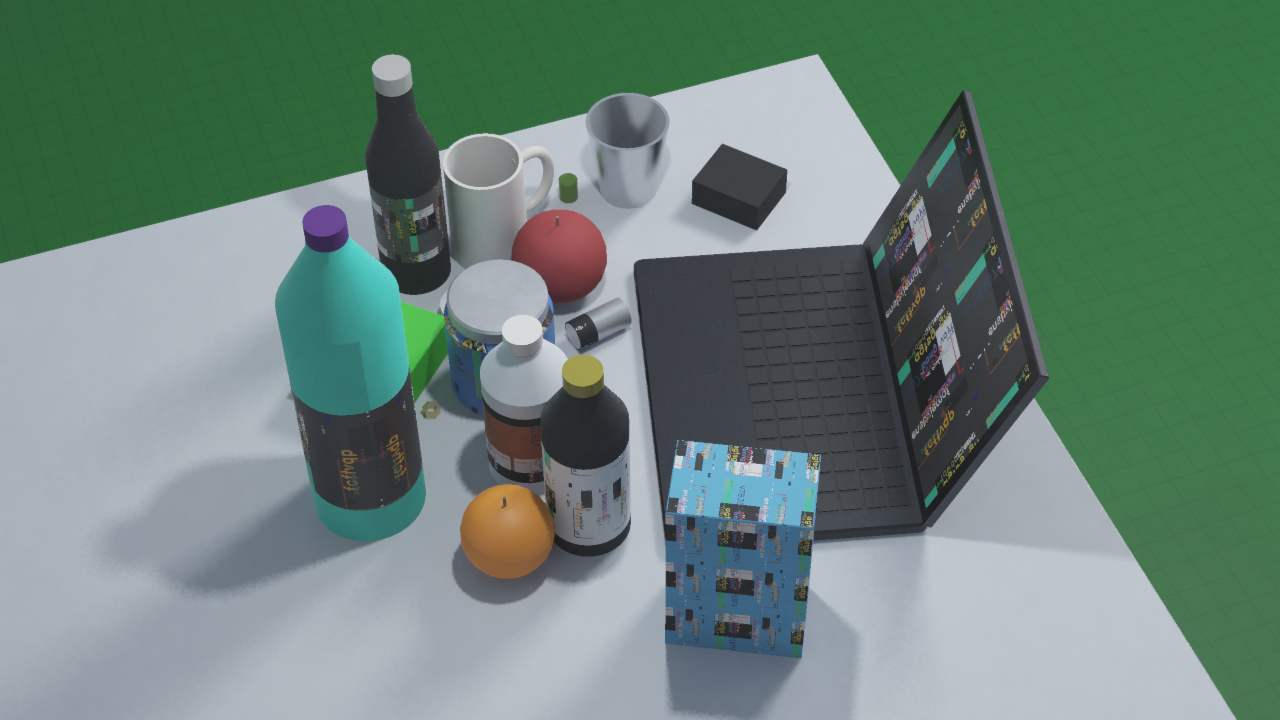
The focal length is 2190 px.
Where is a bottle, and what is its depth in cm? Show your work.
Position in the image: (586, 461)
Endpoints: (543, 457), (629, 453)
Size in pixels = √((629 − 543)² + (457 − 453)²) = 86 px
Actual size ≈ 6.3 cm
Distance from the camera = focal length × actual size ÷ size in pixels = 2190 × 6.3 ÷ 86 = 160.4 cm
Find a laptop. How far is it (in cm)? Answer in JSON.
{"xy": [856, 346], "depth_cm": 180.7}
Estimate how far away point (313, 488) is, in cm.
168.2
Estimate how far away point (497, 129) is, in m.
3.263
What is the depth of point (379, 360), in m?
1.550
